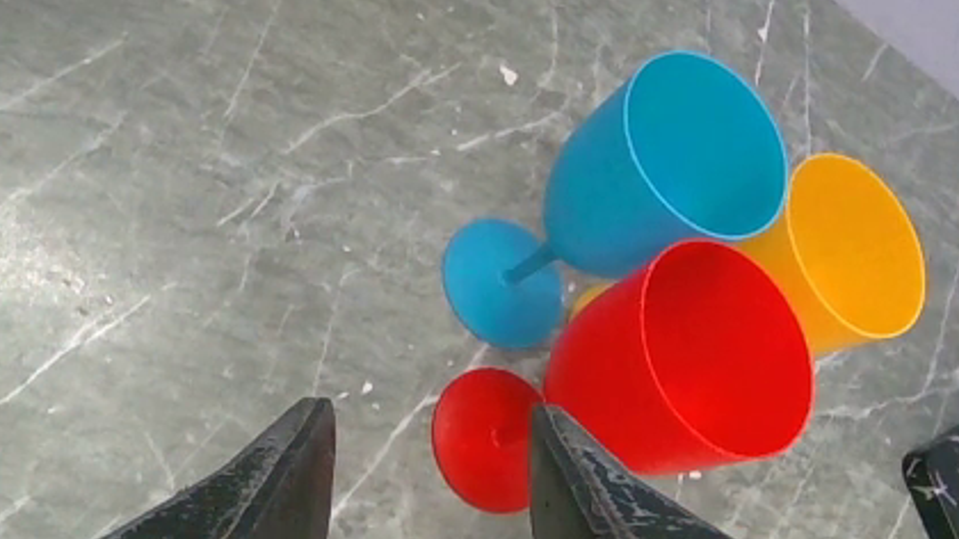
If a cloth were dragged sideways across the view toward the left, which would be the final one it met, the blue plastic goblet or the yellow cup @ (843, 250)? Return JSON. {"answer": "the blue plastic goblet"}
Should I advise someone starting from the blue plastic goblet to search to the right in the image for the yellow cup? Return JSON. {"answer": "yes"}
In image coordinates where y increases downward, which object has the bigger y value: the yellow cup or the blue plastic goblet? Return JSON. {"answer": "the yellow cup"}
